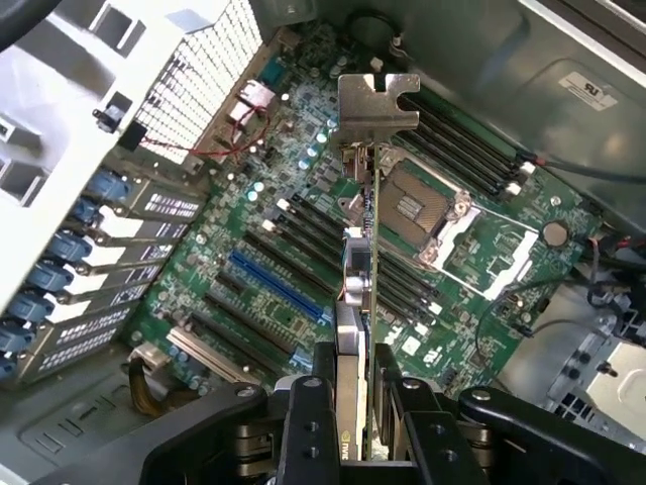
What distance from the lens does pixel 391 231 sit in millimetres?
331

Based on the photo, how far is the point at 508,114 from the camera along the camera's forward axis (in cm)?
29.4

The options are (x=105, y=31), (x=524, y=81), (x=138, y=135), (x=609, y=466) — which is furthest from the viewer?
(x=105, y=31)

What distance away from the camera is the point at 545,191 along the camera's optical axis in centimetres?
32.8

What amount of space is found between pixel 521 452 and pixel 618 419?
0.22 meters

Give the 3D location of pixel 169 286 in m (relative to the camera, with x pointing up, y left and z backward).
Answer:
(-0.034, 0.131, -0.339)

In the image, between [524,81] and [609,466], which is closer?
[609,466]

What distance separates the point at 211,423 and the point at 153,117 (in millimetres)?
185

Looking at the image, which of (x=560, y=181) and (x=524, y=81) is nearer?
(x=524, y=81)

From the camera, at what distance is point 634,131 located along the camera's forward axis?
0.23 m

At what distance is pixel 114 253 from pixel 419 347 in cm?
24.2

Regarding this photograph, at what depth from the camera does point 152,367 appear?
0.31m

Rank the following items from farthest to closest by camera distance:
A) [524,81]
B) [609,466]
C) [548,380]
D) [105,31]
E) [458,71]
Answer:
[548,380] > [105,31] > [458,71] > [524,81] > [609,466]

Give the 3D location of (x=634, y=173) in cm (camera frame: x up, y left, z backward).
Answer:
(4.9, -20.7, -26.1)

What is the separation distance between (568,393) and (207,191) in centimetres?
34.9

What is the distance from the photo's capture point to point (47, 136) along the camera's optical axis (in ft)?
1.15

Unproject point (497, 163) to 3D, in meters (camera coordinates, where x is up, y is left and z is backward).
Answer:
(0.070, -0.145, -0.327)

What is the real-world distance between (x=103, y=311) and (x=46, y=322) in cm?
5.4

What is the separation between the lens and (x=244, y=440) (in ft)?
0.31

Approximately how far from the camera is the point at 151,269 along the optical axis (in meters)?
0.32

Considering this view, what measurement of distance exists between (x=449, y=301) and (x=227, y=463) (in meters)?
0.27

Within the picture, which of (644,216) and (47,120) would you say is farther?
(47,120)

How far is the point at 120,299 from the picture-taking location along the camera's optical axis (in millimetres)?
299
